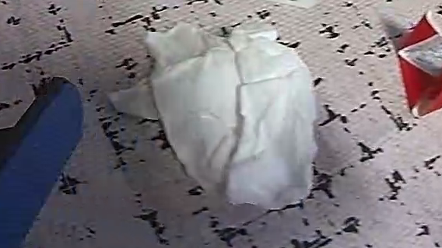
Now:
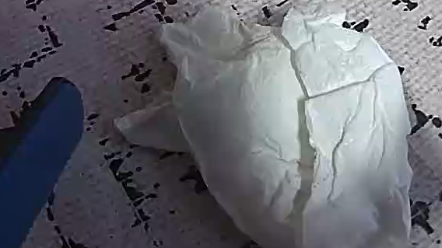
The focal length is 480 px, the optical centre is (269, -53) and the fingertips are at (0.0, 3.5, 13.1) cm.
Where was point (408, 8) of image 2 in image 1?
[331, 37]
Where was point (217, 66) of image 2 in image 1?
[183, 61]
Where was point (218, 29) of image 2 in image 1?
[187, 38]
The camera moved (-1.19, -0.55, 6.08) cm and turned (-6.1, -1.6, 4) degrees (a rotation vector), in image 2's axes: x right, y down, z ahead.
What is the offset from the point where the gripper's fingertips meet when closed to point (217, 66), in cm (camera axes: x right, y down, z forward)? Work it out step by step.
In image 1: (183, 61)
Lens distortion: small
With the camera's turn undone = (183, 61) rotated by (6.1, 1.6, -4) degrees = (205, 13)
Shift in y = 13 - 66 = -53 px
Pixels from centre = 13 - (-53) = 66 px
Depth = (focal length * move down - pixels from centre * move ahead) / shift = (480 * (-0.55) - 66 * 6.08) / (-53) = (-264 - 401.28) / (-53) = -665.28 / (-53) = 12.6 cm
Right of the camera = (x - centre x) * depth / focal length = (217 - 269) * 12.6 / 480 = -1.4 cm
Down from the camera = (y - centre y) * depth / focal length = (66 - (-53)) * 12.6 / 480 = 3.1 cm
From the fingertips = (right, down, depth) - fingertips = (-1.4, 3.1, 12.6) - (0.0, 3.5, 13.1) = (-1.4, -0.4, -0.5) cm
Between the fingers? yes
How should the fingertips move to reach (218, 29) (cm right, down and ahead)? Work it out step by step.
In image 1: (187, 38)
Lens distortion: small
With the camera's turn undone = (187, 38) rotated by (6.1, 1.6, -4) degrees = (206, -9)
Shift in y = -9 - 29 = -38 px
Pixels from centre = -9 - (-53) = 44 px
Depth = (focal length * move down - pixels from centre * move ahead) / shift = (480 * (-0.55) - 44 * 6.08) / (-38) = (-264 - 267.52) / (-38) = -531.52 / (-38) = 14.0 cm
Right of the camera = (x - centre x) * depth / focal length = (218 - 269) * 14.0 / 480 = -1.5 cm
Down from the camera = (y - centre y) * depth / focal length = (29 - (-53)) * 14.0 / 480 = 2.4 cm
From the fingertips = (right, down, depth) - fingertips = (-1.5, 2.4, 14.0) - (0.0, 3.5, 13.1) = (-1.5, -1.1, 0.9) cm
Between the fingers? maybe
